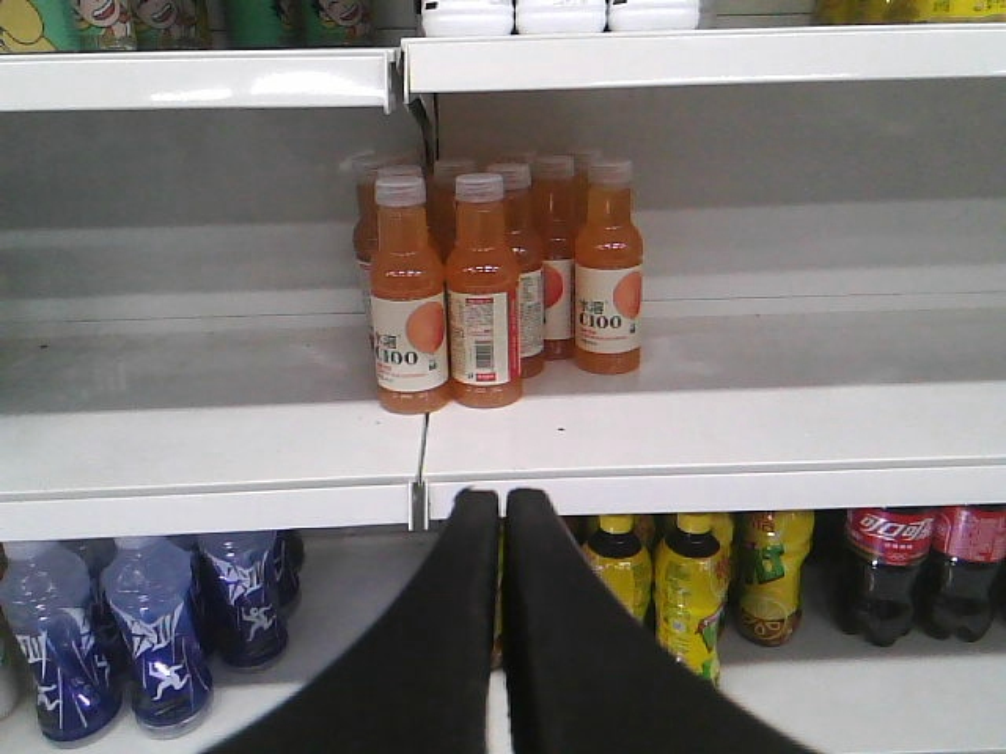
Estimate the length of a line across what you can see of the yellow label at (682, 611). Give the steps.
Actual size ≈ 5.3 cm
Edge pixels: (657, 609), (718, 615)
Apparent size = √((718 - 657)² + (615 - 609)²) = 61 px
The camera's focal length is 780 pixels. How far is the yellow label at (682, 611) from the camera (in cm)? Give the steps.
Distance = focal length × actual size / apparent size = 780 × 5.3 / 61 = 67.8 cm
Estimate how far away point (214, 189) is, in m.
0.831
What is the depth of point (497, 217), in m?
0.633
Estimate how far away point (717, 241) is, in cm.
86.8
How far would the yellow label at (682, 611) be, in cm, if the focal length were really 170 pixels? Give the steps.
Distance = focal length × actual size / apparent size = 170 × 5.3 / 61 = 14.8 cm
